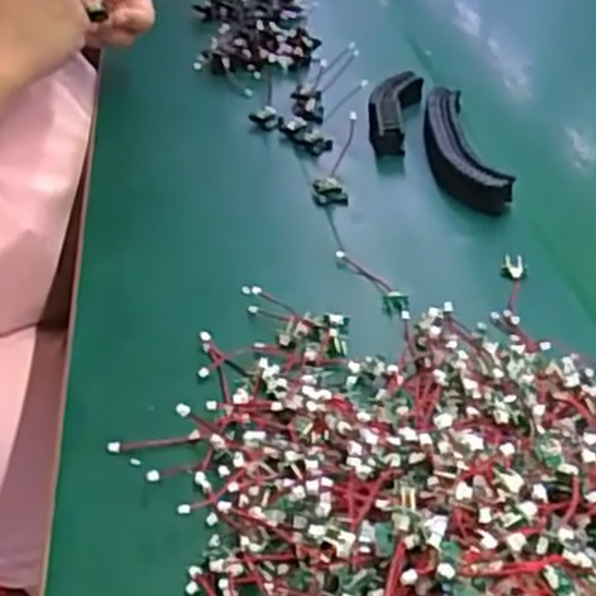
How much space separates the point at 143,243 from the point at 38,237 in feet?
0.386

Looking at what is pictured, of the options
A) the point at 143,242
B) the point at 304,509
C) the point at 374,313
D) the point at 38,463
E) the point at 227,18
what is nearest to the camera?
the point at 304,509

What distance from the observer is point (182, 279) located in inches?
22.15

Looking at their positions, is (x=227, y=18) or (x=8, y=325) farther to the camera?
(x=227, y=18)

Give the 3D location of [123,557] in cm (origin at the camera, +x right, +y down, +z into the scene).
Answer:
(-7.8, 11.6, 39.7)

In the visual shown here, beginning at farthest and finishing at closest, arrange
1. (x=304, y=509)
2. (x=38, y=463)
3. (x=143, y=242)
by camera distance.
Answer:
1. (x=38, y=463)
2. (x=143, y=242)
3. (x=304, y=509)

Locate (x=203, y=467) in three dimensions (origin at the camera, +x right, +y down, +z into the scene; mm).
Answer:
(-46, 81, 426)

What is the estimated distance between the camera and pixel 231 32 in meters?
0.857

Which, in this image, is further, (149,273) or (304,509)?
(149,273)

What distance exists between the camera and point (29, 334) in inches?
27.39

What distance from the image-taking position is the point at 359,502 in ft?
1.216

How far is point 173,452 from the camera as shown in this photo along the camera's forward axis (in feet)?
1.430

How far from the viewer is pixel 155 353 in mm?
492

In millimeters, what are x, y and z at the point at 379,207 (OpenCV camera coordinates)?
(58, -65, 641)

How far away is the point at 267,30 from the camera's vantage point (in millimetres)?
844

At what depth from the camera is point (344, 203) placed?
0.629m

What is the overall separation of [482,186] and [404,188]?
65 mm

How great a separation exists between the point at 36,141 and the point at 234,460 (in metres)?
0.383

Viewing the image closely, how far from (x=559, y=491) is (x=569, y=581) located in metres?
0.037

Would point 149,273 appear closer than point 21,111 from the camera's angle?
Yes

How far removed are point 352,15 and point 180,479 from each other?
32.92 inches

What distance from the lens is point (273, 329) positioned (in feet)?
1.667

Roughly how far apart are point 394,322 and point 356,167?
200mm
